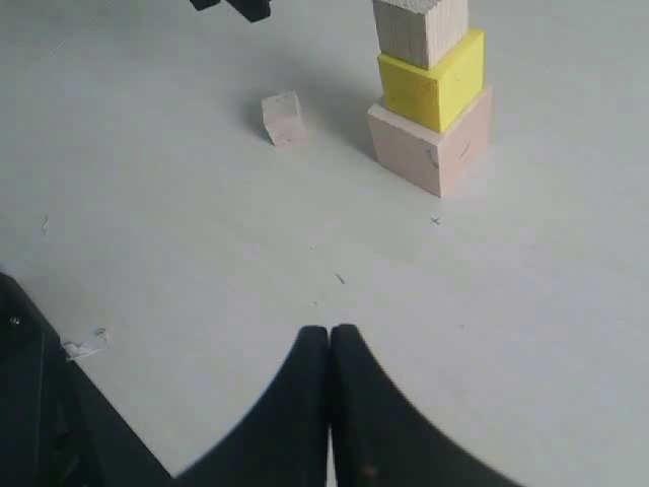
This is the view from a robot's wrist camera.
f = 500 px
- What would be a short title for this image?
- Stacked blocks beneath a gripper
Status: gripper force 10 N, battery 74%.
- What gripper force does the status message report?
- The reported gripper force is 10 N.
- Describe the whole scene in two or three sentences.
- A stack of blocks stands on a pale, slightly marked surface, with a yellow block between a pinkish one below and a wooden-looking one on top. A small pale block lies near the stack. Dark gripper fingers reach in from the bottom edge, and other black objects show at the left and top edges.
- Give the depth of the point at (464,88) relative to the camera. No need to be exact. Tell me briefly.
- The z-distance from the camera to the point at (464,88) is 41 centimetres.
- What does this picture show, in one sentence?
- A robot gripper's view of a pale surface with a small stack of blocks and one loose block beside it.
